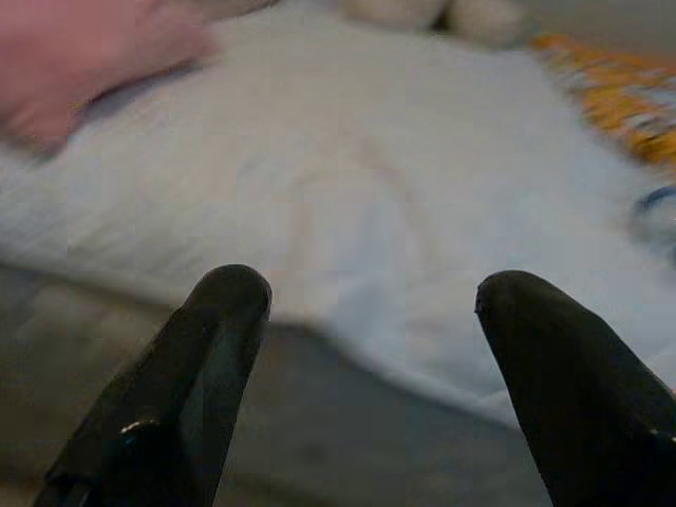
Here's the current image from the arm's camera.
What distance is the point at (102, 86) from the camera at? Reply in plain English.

Looks like 50.8 cm.

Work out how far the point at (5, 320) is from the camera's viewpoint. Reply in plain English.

42.3 cm or so.

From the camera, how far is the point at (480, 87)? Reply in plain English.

Depth: 87.9 cm.

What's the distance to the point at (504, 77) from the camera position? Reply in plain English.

Maybe 95.3 cm.

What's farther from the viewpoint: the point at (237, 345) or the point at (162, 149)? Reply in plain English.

The point at (162, 149) is further away.

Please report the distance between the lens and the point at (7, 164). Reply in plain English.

Its depth is about 41.1 cm.

